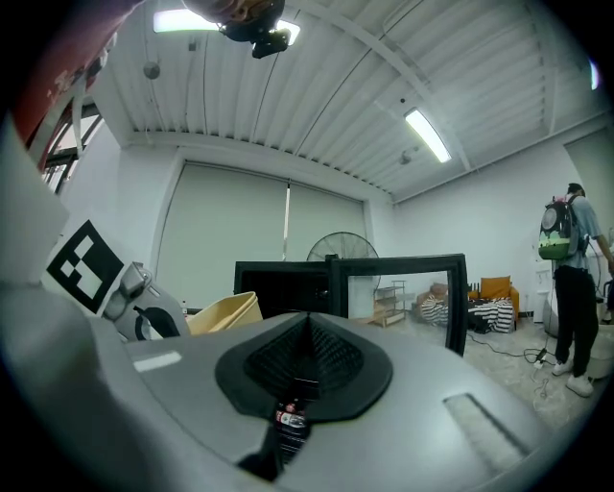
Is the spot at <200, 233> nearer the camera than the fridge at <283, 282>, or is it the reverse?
That's the fridge at <283, 282>.
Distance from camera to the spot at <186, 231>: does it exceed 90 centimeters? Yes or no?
yes
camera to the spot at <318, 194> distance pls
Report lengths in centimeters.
About 264.2 centimeters from the camera.
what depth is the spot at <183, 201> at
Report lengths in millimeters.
I'd estimate 1601 millimeters.
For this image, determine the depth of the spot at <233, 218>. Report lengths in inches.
75.0 inches.
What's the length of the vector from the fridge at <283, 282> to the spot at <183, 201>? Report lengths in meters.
Somewhere around 2.120 meters.
